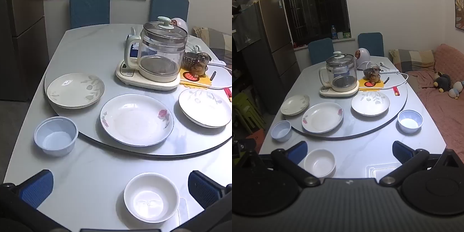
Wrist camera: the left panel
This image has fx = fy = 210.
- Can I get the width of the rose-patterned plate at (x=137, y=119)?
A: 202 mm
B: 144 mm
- A
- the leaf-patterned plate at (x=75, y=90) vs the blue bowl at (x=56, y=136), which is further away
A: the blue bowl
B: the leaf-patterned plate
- B
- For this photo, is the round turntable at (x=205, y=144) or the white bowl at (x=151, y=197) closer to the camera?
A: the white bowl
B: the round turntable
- A
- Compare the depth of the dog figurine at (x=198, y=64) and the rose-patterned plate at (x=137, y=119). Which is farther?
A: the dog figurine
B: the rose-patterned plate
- A
